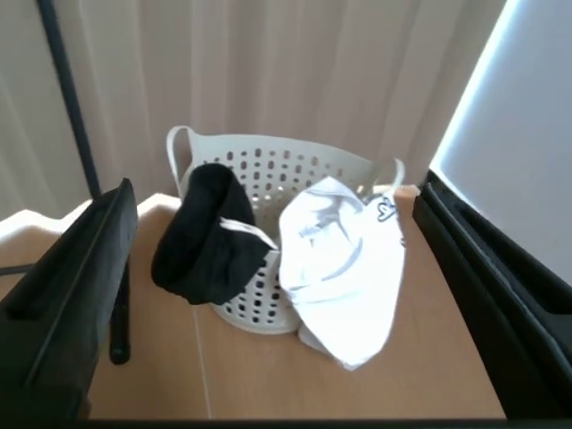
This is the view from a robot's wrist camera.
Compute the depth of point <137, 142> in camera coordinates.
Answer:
around 99.4 cm
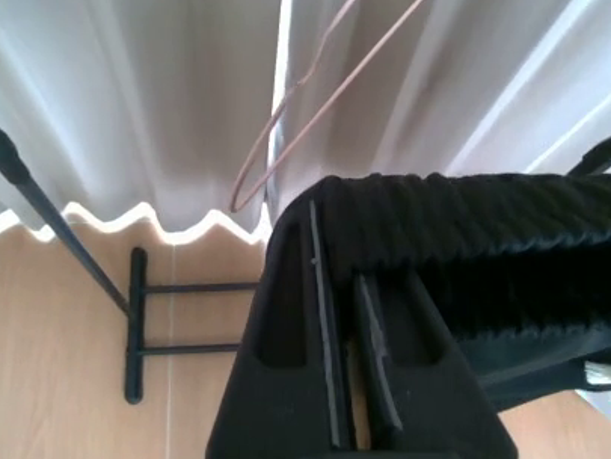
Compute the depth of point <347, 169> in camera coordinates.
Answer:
around 114.0 cm
